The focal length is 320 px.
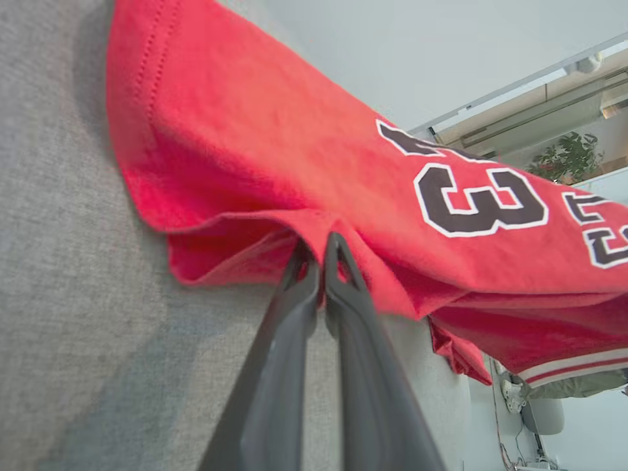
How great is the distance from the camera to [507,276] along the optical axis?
0.501 ft

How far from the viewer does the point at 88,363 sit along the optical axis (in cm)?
9.2

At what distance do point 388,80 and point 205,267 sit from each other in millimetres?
727

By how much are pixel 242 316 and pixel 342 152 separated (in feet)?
0.297

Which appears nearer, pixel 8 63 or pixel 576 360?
pixel 8 63

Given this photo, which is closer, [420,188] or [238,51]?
[238,51]

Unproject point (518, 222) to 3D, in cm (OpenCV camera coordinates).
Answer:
(11.0, -0.7, 17.0)

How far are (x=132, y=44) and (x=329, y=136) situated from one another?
8.9 cm

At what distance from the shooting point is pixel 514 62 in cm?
68.7

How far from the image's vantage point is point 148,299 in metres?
0.110

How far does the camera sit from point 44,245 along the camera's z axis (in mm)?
88

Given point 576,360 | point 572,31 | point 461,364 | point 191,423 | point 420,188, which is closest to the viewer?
point 191,423

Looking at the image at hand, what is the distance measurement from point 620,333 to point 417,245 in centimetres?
16.6

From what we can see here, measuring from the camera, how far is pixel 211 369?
0.126 m

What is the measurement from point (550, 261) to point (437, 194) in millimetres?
65

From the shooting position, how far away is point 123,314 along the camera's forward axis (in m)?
0.103

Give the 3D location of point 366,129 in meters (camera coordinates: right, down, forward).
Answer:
(0.029, -0.059, 0.176)

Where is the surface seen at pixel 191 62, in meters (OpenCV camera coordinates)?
(-0.049, -0.069, 0.123)

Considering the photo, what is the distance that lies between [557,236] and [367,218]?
0.111 metres

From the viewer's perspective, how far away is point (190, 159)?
11.8cm

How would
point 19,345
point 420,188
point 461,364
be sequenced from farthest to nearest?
point 461,364, point 420,188, point 19,345

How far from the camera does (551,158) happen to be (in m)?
4.131

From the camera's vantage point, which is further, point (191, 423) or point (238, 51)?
point (238, 51)
